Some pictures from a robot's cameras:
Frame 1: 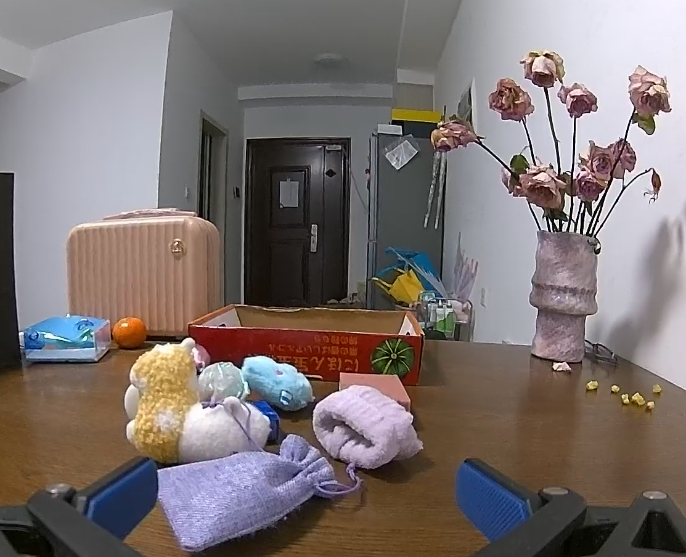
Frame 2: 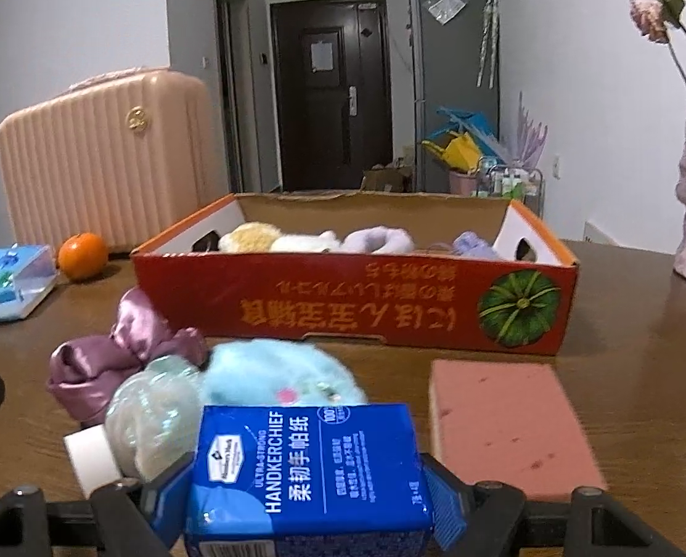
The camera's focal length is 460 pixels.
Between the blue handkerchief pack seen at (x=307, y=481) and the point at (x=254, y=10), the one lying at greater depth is the point at (x=254, y=10).
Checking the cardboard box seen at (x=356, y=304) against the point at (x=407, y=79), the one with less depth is the cardboard box seen at (x=356, y=304).
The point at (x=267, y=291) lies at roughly 0.32 meters from the camera.
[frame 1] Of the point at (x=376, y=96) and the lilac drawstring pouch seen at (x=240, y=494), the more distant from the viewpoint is the point at (x=376, y=96).
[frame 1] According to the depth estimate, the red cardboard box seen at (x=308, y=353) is 0.61 meters from the camera.
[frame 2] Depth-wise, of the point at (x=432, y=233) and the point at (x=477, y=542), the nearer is the point at (x=477, y=542).
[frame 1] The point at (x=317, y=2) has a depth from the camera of 2.91 meters.
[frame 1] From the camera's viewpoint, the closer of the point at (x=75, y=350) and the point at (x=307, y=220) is the point at (x=75, y=350).
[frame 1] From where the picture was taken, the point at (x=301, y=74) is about 4.43 meters away.
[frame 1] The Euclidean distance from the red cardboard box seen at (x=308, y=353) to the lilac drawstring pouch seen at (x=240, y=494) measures 0.36 meters.
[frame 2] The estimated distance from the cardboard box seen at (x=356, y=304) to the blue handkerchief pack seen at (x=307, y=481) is 0.21 meters.
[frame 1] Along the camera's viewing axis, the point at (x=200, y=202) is 4.01 meters out.
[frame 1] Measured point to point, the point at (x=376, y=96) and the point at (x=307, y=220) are 1.61 meters apart.
